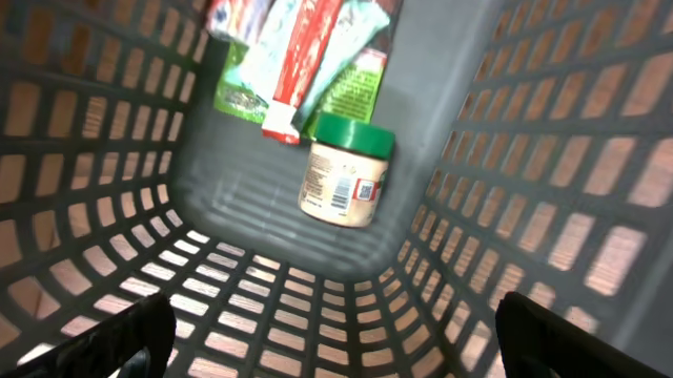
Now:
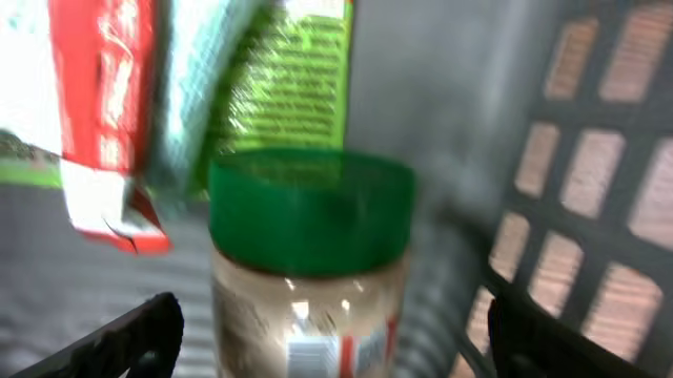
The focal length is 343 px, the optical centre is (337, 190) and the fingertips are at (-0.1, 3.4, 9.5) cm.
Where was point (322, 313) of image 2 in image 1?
[353, 167]
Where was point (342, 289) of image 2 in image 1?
[361, 159]
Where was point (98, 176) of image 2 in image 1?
[286, 107]
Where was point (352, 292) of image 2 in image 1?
[365, 161]
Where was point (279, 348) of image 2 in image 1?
[335, 177]
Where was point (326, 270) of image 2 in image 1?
[357, 150]
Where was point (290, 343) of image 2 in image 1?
[339, 177]
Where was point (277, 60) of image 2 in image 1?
[349, 83]
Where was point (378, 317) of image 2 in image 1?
[372, 175]
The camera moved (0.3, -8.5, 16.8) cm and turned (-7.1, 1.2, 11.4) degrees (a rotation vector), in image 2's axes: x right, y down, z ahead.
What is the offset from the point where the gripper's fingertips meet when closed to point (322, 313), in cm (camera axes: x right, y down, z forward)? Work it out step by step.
Match in image 1: (353, 167)
Lens distortion: small
Corrected for the turn = (353, 167) rotated by (7.1, -1.2, -11.4) degrees = (337, 122)
Parallax in y = 122 - 313 = -191 px
Pixels from centre = 122 - 190 = -68 px
Depth = (focal length * move down - pixels from centre * move ahead) / parallax = (343 * (-8.5) - (-68) * 16.8) / (-191) = (-2915.5 - (-1142.4)) / (-191) = -1773.1 / (-191) = 9.3 cm
Right of the camera = (x - centre x) * depth / focal length = (322 - 337) * 9.3 / 343 = -0.4 cm
Down from the camera = (y - centre y) * depth / focal length = (313 - 190) * 9.3 / 343 = 3.3 cm
From the fingertips = (right, down, depth) - fingertips = (-0.4, 3.3, 9.3) - (-0.1, 3.4, 9.5) = (-0.3, -0.1, -0.2) cm
Between the fingers? yes
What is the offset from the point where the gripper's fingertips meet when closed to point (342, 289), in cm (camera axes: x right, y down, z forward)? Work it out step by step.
Match in image 1: (361, 159)
Lens distortion: small
Corrected for the turn = (361, 159) rotated by (7.1, -1.2, -11.4) degrees = (343, 112)
Parallax in y = 112 - 289 = -177 px
Pixels from centre = 112 - 190 = -78 px
Depth = (focal length * move down - pixels from centre * move ahead) / parallax = (343 * (-8.5) - (-78) * 16.8) / (-177) = (-2915.5 - (-1310.4)) / (-177) = -1605.1 / (-177) = 9.1 cm
Right of the camera = (x - centre x) * depth / focal length = (342 - 337) * 9.1 / 343 = 0.1 cm
Down from the camera = (y - centre y) * depth / focal length = (289 - 190) * 9.1 / 343 = 2.6 cm
From the fingertips = (right, down, depth) - fingertips = (0.1, 2.6, 9.1) - (-0.1, 3.4, 9.5) = (0.2, -0.8, -0.4) cm
Between the fingers? yes
